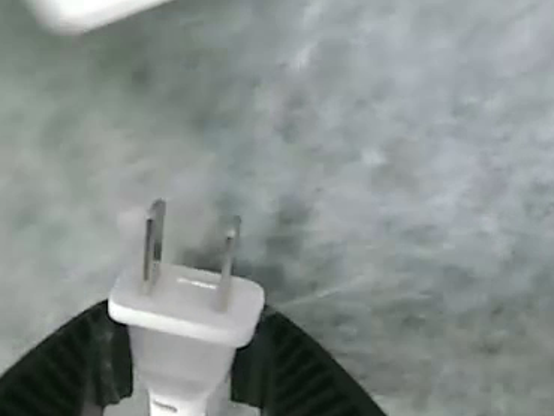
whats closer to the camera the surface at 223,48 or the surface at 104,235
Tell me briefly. The surface at 223,48 is closer.
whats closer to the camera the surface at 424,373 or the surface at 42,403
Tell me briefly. The surface at 42,403 is closer.
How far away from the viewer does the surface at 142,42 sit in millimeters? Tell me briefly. 101 mm or so.
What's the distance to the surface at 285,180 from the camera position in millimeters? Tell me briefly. About 111 mm.
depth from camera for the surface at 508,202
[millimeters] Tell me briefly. Around 107 mm.
